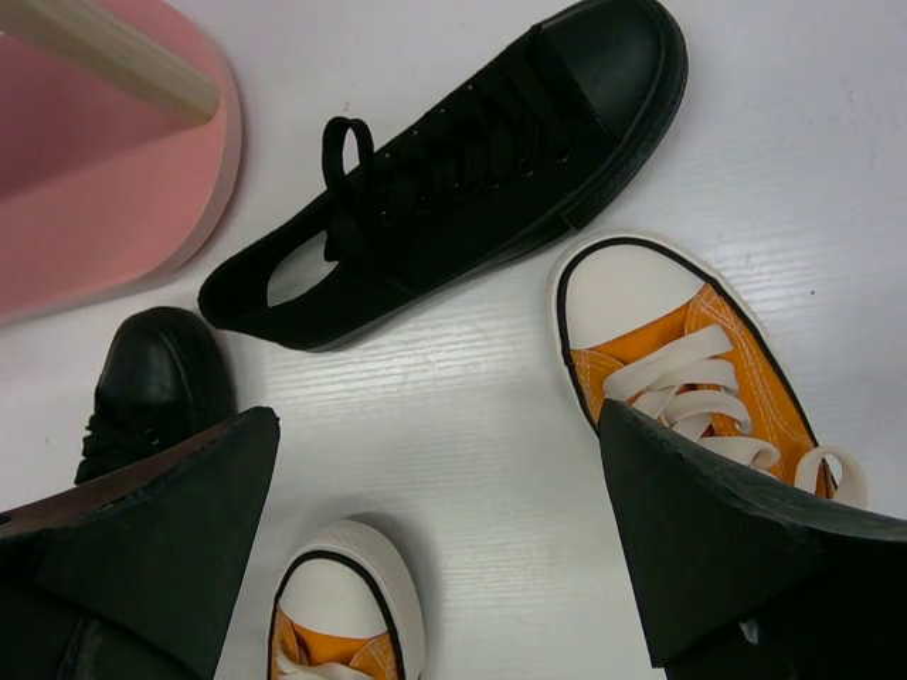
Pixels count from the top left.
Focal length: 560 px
**Question:** Quick sanity check: is the orange shoe at pixel (347, 615) closer than 10 inches to the end effector tips? (yes/no)
**Answer:** yes

**Question:** Quick sanity check: is the black shoe at pixel (517, 159) closer than 2 inches to the end effector tips? (yes/no)
**Answer:** no

